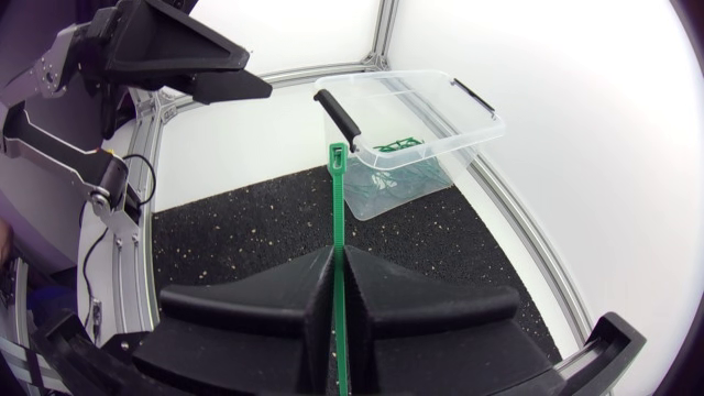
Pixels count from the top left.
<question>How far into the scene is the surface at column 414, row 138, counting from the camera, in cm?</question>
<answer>54.4 centimetres.</answer>
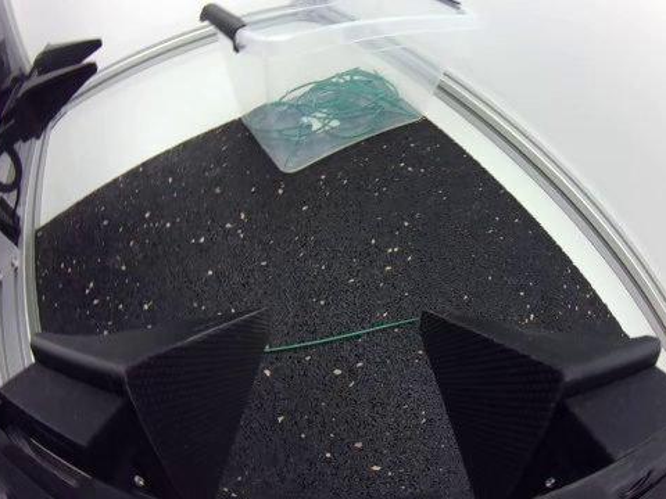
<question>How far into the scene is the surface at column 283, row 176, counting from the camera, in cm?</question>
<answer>35.3 centimetres.</answer>
